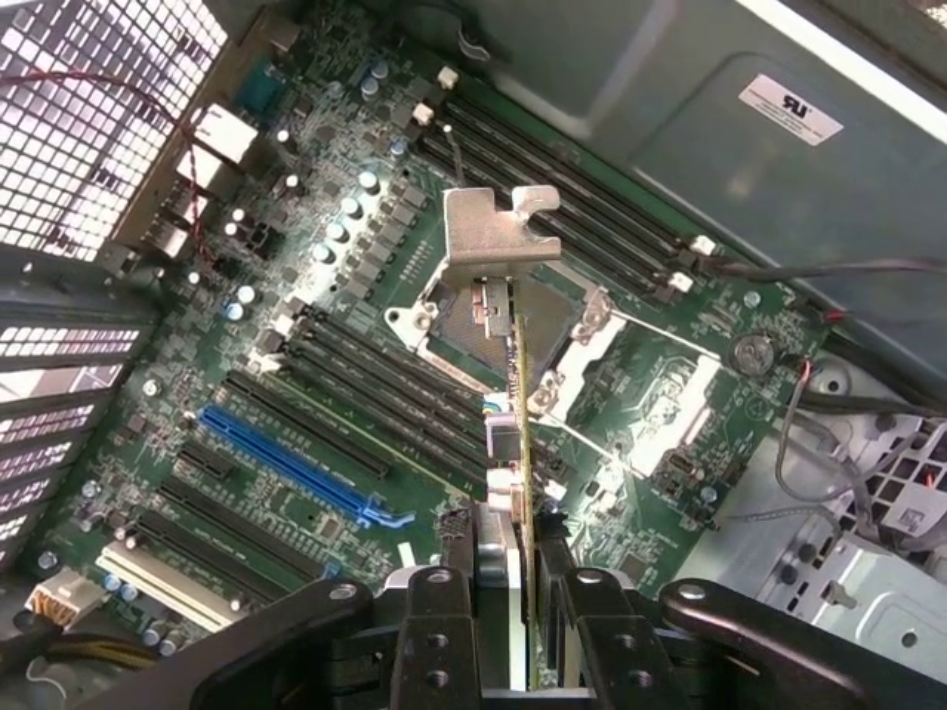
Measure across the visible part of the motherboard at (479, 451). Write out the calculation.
True size ≈ 29.5 cm
Edge pixels: (159, 269), (680, 565)
Apparent size = √((680 − 159)² + (565 − 269)²) = 599 px
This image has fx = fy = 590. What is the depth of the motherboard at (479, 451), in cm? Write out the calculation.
Distance = focal length × true size / apparent size = 590 × 29.5 / 599 = 29.1 cm
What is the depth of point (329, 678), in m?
0.095
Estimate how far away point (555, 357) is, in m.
0.285
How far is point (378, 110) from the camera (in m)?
0.281
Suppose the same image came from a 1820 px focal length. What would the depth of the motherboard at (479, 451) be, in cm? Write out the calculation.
Distance = focal length × true size / apparent size = 1820 × 29.5 / 599 = 89.6 cm
